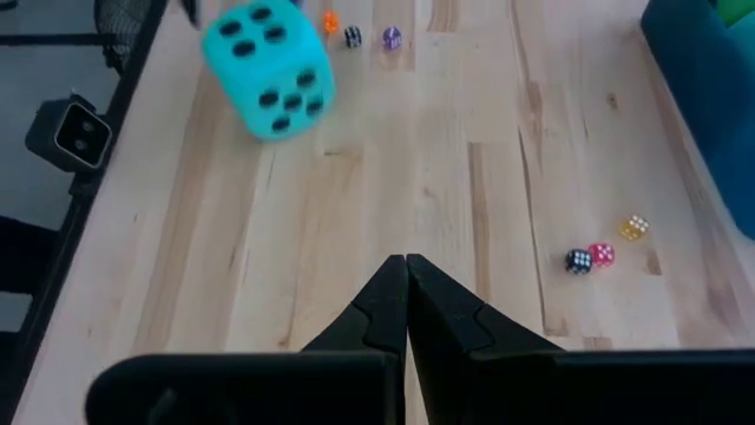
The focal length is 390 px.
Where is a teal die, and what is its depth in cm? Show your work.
Position in the image: (266, 57)
Edges: (227, 94), (319, 38)
Apparent size = sqrt((319 - 227)^2 + (94 - 38)^2) = 108 px
Physical size ≈ 8.0 cm
Depth = focal length * physical size / apparent size = 390 * 8.0 / 108 = 28.9 cm
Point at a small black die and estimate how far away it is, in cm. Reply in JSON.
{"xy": [578, 261], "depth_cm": 26.7}
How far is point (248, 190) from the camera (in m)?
0.320
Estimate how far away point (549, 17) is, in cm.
37.7
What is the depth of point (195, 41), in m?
0.396
